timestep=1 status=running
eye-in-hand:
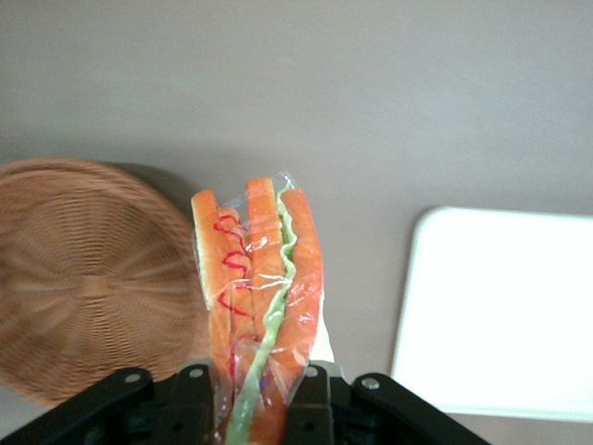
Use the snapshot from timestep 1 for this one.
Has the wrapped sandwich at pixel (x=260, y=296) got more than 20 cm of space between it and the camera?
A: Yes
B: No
B
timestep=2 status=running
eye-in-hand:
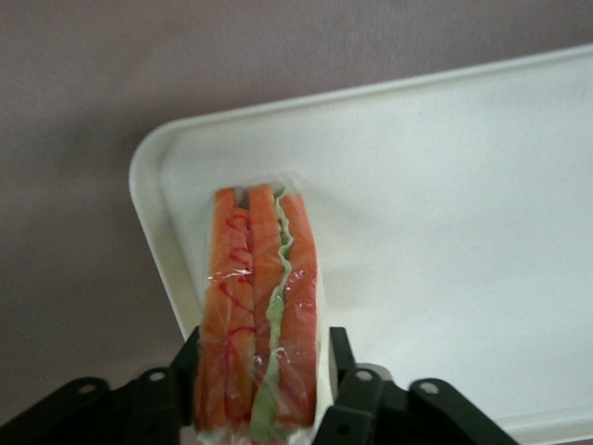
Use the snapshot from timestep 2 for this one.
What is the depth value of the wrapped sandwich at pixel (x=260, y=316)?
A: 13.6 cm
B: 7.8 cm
A
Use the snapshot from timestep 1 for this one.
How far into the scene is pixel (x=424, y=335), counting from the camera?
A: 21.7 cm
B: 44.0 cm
B
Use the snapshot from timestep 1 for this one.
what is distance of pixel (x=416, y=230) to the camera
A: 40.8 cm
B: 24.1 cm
A
